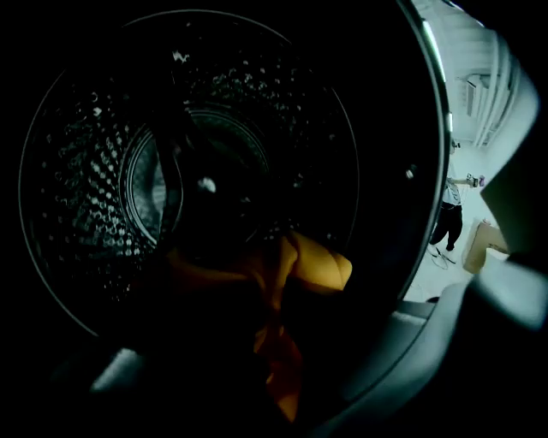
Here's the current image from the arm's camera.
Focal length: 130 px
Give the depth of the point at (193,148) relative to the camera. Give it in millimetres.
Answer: Around 323 mm.
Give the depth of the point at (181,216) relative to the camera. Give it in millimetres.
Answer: Around 371 mm.
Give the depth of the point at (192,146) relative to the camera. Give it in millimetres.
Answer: Around 319 mm.
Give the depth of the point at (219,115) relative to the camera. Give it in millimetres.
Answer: Around 329 mm.
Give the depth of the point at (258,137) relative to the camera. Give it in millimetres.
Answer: Around 401 mm.
